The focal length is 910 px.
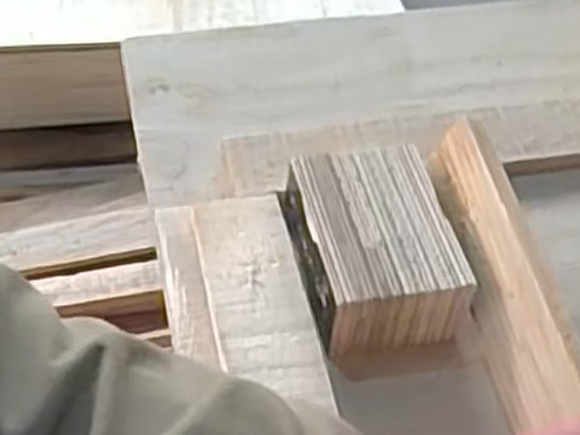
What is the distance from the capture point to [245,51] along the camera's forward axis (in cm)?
77.3

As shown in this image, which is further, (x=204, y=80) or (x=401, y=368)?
(x=204, y=80)

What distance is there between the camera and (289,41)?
0.789 metres

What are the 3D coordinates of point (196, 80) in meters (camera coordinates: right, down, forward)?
(-0.077, -0.113, 0.737)

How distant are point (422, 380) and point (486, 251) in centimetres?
8.9

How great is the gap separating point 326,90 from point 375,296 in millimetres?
252

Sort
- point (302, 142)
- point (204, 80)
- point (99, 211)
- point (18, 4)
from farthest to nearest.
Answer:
point (18, 4), point (99, 211), point (204, 80), point (302, 142)

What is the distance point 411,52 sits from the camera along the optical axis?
0.783 metres

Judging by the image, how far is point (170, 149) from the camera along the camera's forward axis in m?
0.688

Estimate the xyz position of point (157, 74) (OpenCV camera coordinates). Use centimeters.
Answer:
(-10.8, -11.7, 73.2)

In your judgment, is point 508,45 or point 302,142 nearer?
point 302,142

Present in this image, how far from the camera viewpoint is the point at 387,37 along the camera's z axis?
0.802 metres

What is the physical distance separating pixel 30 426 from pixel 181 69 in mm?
463

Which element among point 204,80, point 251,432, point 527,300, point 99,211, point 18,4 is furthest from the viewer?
point 18,4

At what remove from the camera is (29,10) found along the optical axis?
1350 mm

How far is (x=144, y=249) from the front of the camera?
1.126 m

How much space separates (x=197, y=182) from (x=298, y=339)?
6.53 inches

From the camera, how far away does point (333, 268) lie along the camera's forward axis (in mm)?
566

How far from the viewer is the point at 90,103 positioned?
1400 mm

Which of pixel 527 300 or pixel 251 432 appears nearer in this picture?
pixel 251 432

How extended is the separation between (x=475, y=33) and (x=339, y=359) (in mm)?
363

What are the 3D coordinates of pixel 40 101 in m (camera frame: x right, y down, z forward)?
(-0.387, -0.178, 1.380)

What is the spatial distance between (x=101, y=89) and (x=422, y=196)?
884 mm
